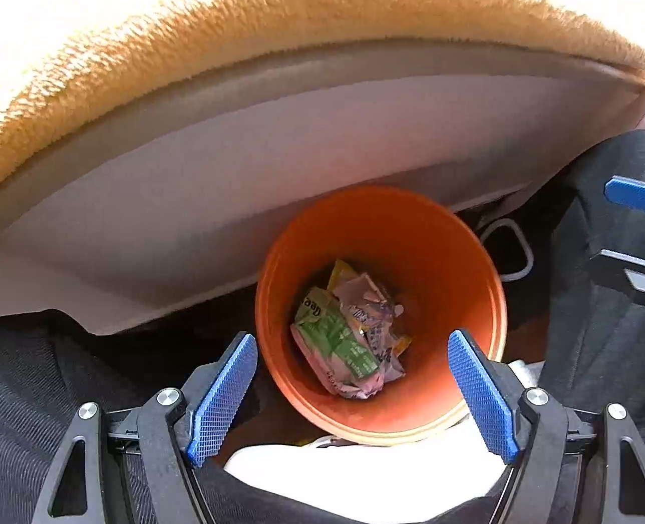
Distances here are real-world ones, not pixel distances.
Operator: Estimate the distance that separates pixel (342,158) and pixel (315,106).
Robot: 7.2 cm
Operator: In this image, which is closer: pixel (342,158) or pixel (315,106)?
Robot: Pixel (315,106)
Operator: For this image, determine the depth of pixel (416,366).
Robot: 40.5 cm
